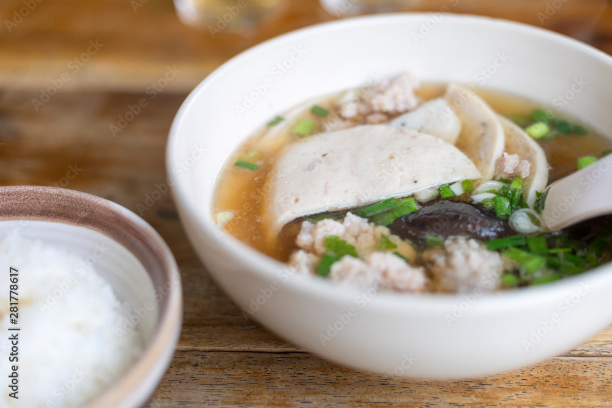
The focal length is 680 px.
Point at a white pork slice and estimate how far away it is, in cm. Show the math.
Pixel: (357, 170)
Edges: (265, 189), (464, 154)
Size in the image = √((464 - 265)² + (189 - 154)²) = 202 px
Physical size ≈ 6.3 cm
Distance = focal length × physical size / size in the image = 680 × 6.3 / 202 = 21.2 cm
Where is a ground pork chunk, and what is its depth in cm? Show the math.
Pixel: (350, 234)
Edges: (299, 233), (410, 245)
Size in the image = √((410 - 299)² + (245 - 233)²) = 112 px
Physical size ≈ 3.2 cm
Distance = focal length × physical size / size in the image = 680 × 3.2 / 112 = 19.4 cm
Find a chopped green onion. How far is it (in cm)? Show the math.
Pixel: (396, 211)
Edges: (374, 222), (415, 202)
Size in the image = √((415 - 374)² + (222 - 202)²) = 46 px
Physical size ≈ 1.4 cm
Distance = focal length × physical size / size in the image = 680 × 1.4 / 46 = 20.7 cm
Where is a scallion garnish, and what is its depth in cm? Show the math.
Pixel: (377, 208)
Edges: (358, 214), (396, 202)
Size in the image = √((396 - 358)² + (214 - 202)²) = 40 px
Physical size ≈ 1.2 cm
Distance = focal length × physical size / size in the image = 680 × 1.2 / 40 = 20.4 cm
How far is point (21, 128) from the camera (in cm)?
27.0
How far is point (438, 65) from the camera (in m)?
0.26
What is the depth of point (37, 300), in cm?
18.2
